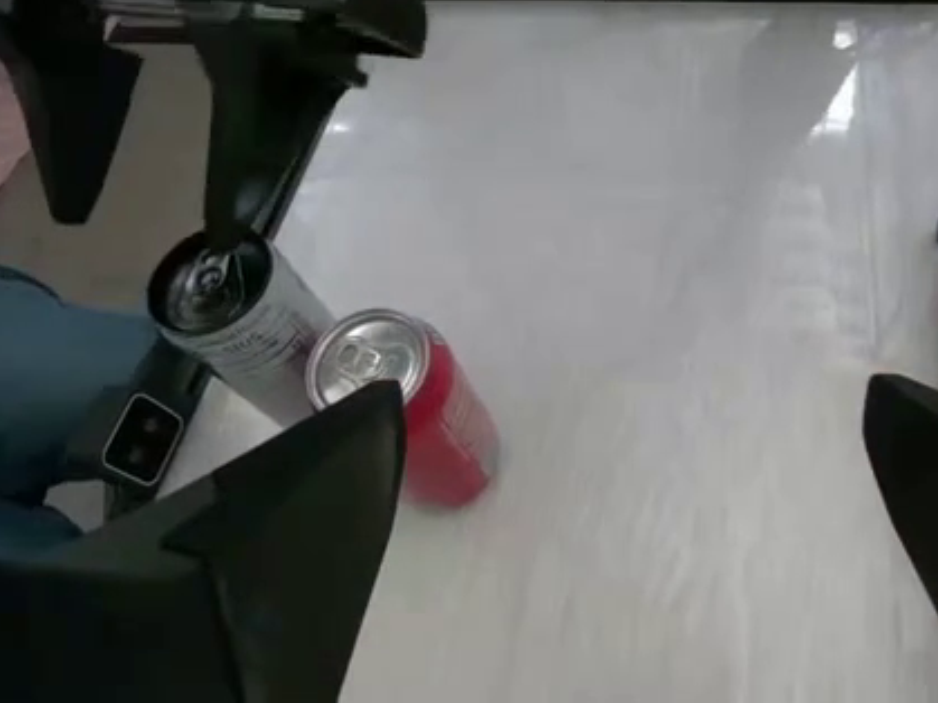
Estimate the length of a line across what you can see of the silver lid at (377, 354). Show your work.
Physical span ≈ 5.2 cm
Edges: (306, 364), (428, 348)
Span in pixels = √((428 − 306)² + (364 − 348)²) = 123 px
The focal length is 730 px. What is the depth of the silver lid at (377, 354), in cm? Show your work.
Distance = focal length × physical span / span in pixels = 730 × 5.2 / 123 = 30.9 cm
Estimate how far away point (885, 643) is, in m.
0.335
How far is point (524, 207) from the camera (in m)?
0.497
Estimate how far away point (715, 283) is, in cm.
44.7
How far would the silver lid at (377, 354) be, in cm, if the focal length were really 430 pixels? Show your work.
Distance = focal length × physical span / span in pixels = 430 × 5.2 / 123 = 18.2 cm
